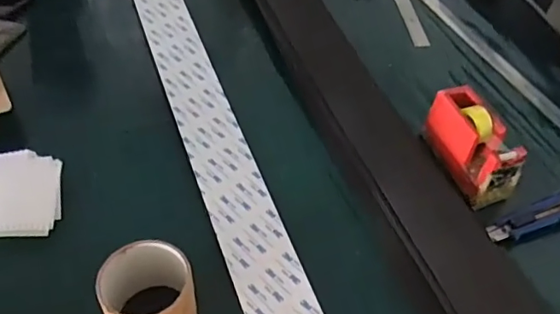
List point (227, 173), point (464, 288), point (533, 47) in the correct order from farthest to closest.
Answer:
point (533, 47), point (227, 173), point (464, 288)

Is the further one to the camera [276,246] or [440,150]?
[440,150]

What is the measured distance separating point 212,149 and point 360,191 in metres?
0.194

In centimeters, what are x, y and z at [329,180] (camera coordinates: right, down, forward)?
(6.2, 2.9, 66.5)

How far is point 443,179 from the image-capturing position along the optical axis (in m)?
0.653

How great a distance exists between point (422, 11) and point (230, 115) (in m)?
0.427

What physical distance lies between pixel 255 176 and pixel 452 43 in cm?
44.2

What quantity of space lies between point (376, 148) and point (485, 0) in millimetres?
1303

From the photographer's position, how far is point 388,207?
0.615 meters

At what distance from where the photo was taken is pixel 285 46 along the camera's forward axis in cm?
82.5

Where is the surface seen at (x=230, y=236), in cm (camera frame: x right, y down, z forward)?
(-5.6, 8.9, 60.0)

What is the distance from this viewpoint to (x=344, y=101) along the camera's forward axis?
2.431 ft

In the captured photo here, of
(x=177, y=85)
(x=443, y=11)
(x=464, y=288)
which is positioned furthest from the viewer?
(x=443, y=11)

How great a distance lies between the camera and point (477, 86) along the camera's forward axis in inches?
32.58

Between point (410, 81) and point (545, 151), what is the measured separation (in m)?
0.219

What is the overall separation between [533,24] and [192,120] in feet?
4.183

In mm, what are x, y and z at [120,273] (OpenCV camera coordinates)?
(-144, 105, 487)

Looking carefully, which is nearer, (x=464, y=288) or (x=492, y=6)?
(x=464, y=288)

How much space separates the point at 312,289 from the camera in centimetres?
56.6

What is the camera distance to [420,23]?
90.7cm

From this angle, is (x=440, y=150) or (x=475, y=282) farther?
(x=440, y=150)

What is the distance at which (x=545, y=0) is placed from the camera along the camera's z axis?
152.1cm

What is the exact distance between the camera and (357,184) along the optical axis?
646mm
